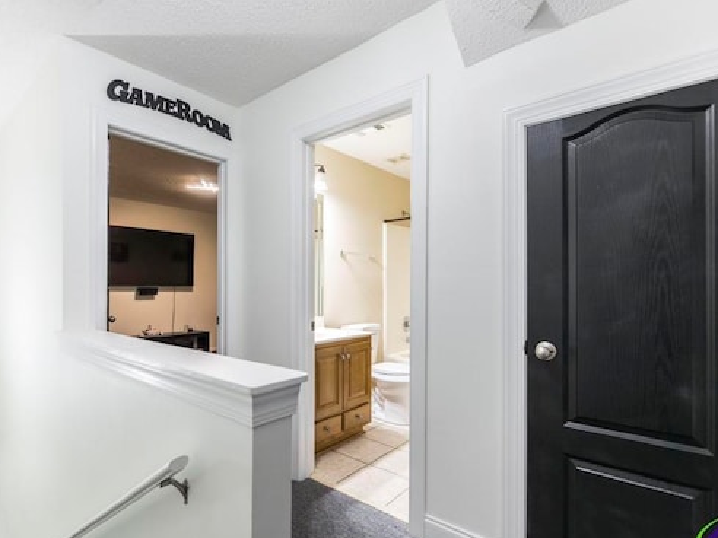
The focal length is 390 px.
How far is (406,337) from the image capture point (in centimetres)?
485

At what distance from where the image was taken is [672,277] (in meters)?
1.43

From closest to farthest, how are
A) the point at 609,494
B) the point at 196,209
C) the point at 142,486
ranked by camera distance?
the point at 142,486 < the point at 609,494 < the point at 196,209

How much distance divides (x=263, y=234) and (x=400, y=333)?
2668 mm

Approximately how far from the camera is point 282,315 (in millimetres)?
2452

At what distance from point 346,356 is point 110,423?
1.85 m

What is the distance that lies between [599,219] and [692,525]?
1.06m

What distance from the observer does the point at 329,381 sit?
2828mm

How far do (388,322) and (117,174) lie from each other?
10.7 ft

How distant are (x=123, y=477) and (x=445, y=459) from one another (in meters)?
1.37

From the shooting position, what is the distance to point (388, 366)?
3.90m

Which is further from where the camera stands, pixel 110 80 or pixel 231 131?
pixel 231 131

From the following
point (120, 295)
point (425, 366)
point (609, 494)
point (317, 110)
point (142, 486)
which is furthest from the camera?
point (120, 295)

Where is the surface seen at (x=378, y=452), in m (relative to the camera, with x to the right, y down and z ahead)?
(0.13, 1.41, 2.91)

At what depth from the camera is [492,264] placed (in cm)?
174

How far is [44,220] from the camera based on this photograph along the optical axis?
2.05 m

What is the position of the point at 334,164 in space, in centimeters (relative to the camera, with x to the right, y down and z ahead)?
(-27, -107, 400)

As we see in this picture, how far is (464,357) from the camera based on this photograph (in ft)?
5.87

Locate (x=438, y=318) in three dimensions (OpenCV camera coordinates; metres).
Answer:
(0.36, 0.24, 1.87)

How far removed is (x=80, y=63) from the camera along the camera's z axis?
199cm

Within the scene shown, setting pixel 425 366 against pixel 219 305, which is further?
pixel 219 305

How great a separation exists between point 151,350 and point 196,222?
3.89 metres

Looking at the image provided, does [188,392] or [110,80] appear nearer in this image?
[188,392]
